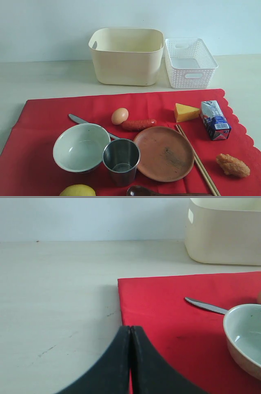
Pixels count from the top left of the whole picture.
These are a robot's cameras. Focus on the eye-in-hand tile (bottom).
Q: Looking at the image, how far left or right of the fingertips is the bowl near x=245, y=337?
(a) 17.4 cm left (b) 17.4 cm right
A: b
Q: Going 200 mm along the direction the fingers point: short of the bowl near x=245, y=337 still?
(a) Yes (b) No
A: b
